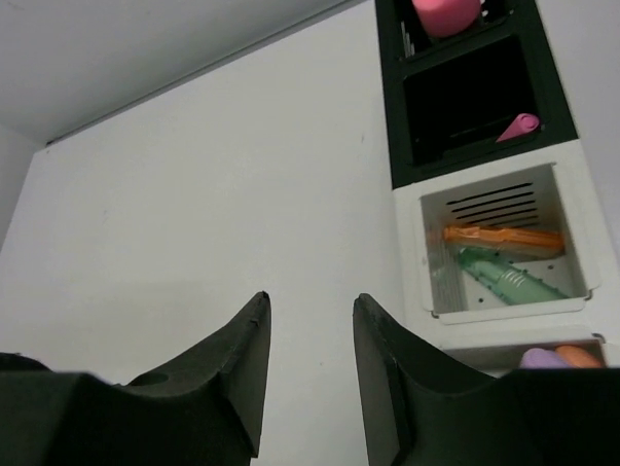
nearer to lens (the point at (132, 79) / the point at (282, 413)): point at (282, 413)
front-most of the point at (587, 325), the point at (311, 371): point at (587, 325)
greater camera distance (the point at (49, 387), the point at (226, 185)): point at (226, 185)
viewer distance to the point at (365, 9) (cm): 52.7
